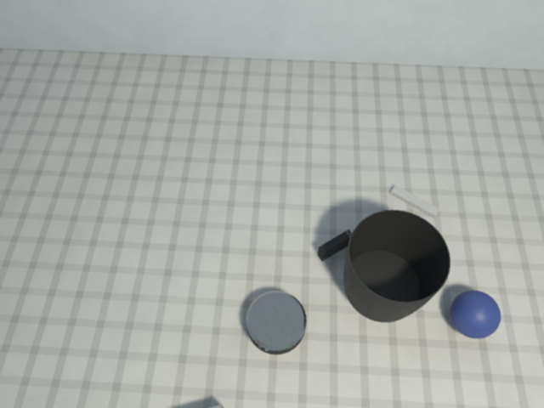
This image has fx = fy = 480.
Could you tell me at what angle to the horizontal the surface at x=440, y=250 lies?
89 degrees.
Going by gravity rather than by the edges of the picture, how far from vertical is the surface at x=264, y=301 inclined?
89 degrees.
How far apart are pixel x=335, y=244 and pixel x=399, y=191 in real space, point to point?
160 mm.
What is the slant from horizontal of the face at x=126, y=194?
0 degrees.
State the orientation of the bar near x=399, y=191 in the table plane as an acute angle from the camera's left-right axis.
35 degrees.
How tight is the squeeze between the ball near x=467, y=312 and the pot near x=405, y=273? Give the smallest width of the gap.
35 mm.
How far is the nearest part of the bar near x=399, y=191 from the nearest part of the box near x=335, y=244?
115 mm.
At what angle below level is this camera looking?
60 degrees.
